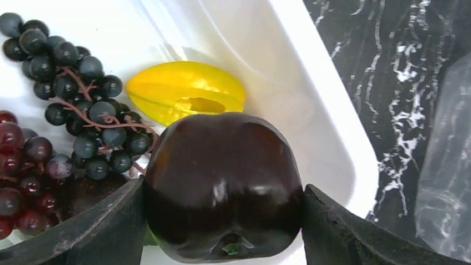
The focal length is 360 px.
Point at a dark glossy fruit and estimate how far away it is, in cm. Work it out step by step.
Pixel: (225, 180)
Endpoints: (217, 115), (227, 261)
Apparent size = √((227 − 217)² + (261 − 115)²) = 146 px
Physical size ≈ 5.5 cm
Distance from the camera = focal length × physical size ÷ apparent size = 360 × 5.5 ÷ 146 = 13.6 cm
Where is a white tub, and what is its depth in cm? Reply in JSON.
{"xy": [299, 78], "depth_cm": 22.0}
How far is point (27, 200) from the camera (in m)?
0.269
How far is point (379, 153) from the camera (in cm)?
41.0
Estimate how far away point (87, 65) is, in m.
0.269
